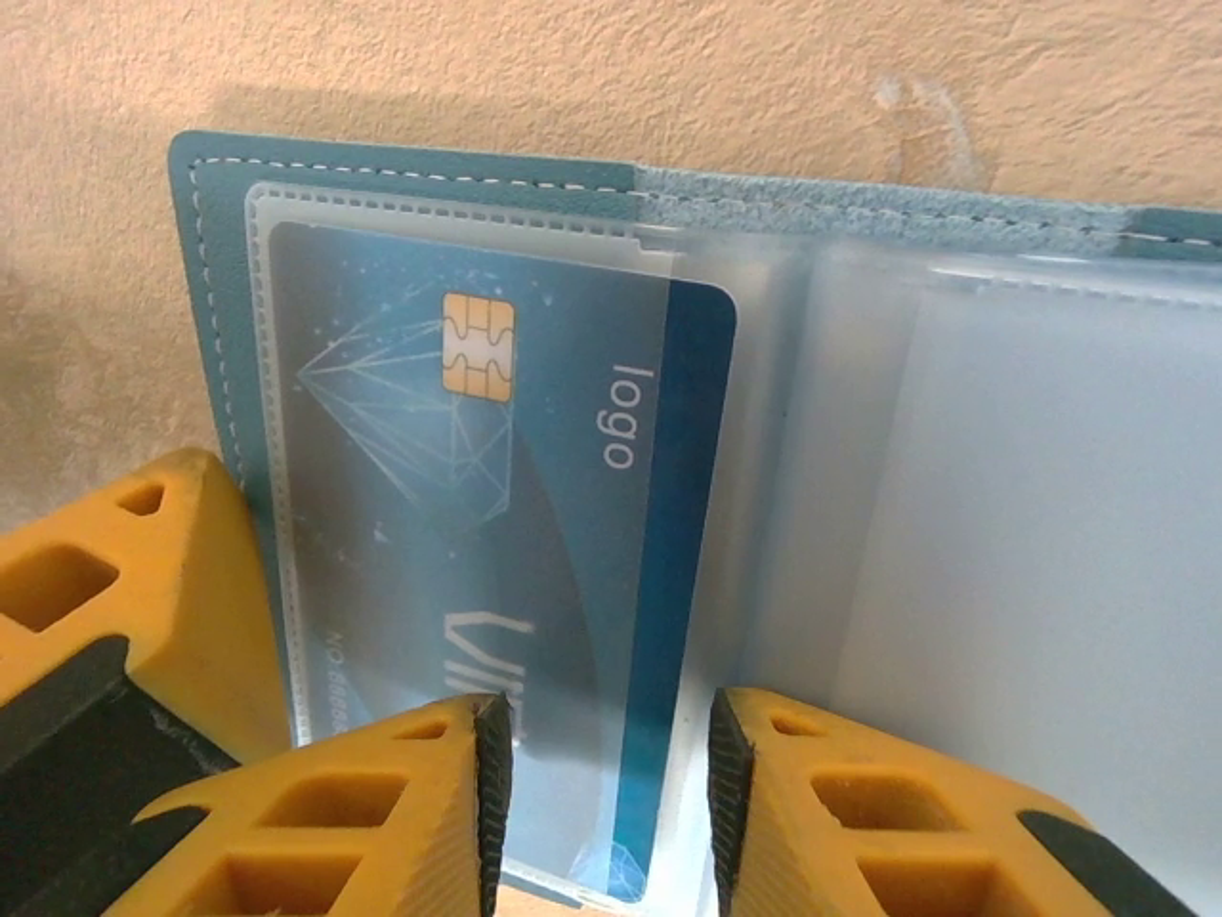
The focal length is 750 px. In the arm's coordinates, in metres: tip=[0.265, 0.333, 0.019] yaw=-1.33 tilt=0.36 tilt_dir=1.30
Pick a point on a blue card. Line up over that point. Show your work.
Blue card: pixel (516, 574)
Going straight down, the gripper lands at: (611, 725)
Gap right in the picture: about -0.011 m
Gap up in the picture: about 0.020 m
Picture right, in the arm's axes = (cos(yaw), sin(yaw)) = (cos(-1.33), sin(-1.33)) = (0.238, -0.971)
Picture up, in the arm's axes = (-sin(yaw), cos(yaw)) = (0.971, 0.238)
Move = gap right * picture right + gap up * picture up = -0.011 * (0.238, -0.971) + 0.020 * (0.971, 0.238) = (0.017, 0.015) m
Target = tip + move = (0.265, 0.333) + (0.017, 0.015) = (0.282, 0.348) m
Length of the move = sqrt(0.017^2 + 0.015^2) = 0.023 m
Lined up to begin with (within 0.02 m)? 0.023 >= 0.02, so no
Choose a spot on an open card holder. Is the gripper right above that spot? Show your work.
Open card holder: pixel (210, 287)
Going straight down, the gripper lands at: (611, 725)
Gap right in the picture: about -0.052 m
Gap up in the picture: about 0.053 m
Picture right, in the arm's axes = (cos(yaw), sin(yaw)) = (cos(-1.33), sin(-1.33)) = (0.238, -0.971)
Picture up, in the arm's axes = (-sin(yaw), cos(yaw)) = (0.971, 0.238)
Move = gap right * picture right + gap up * picture up = -0.052 * (0.238, -0.971) + 0.053 * (0.971, 0.238) = (0.039, 0.063) m
Target = tip + move = (0.265, 0.333) + (0.039, 0.063) = (0.304, 0.396) m
Length of the move = sqrt(0.039^2 + 0.063^2) = 0.074 m
Lined up (within 0.02 m)? 0.074 >= 0.02, so no
